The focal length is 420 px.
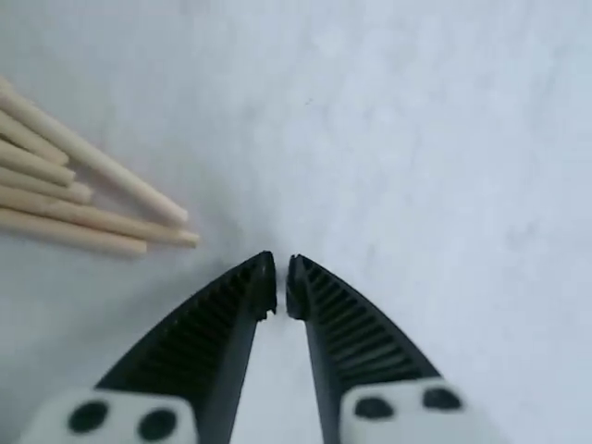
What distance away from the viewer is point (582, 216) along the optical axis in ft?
0.64

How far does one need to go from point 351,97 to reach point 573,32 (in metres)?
0.12

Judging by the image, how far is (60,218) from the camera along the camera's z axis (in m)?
0.12

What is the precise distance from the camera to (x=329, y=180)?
0.504 ft

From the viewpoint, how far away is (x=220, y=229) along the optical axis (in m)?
0.14

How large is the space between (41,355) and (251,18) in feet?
0.42

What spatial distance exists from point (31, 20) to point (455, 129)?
15.0 centimetres

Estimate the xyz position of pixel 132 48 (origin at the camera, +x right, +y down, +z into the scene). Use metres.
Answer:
(-0.047, -0.050, 0.126)

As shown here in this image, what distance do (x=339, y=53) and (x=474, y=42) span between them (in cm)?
6.0

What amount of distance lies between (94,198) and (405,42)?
0.12m

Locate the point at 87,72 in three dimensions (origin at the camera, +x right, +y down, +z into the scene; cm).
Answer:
(-5.9, -4.2, 12.3)

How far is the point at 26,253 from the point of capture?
12.5cm

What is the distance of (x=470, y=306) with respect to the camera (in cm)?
18.3

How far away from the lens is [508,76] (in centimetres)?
17.7

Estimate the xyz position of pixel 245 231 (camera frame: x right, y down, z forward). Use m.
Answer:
(-0.016, 0.006, 0.146)

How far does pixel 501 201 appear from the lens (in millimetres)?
180

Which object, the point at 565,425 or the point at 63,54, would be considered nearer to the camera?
the point at 63,54

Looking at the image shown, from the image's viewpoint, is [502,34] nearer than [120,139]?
No

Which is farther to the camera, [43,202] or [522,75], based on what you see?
[522,75]

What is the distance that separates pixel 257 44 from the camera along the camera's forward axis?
14.1 centimetres

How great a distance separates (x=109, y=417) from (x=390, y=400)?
0.05m
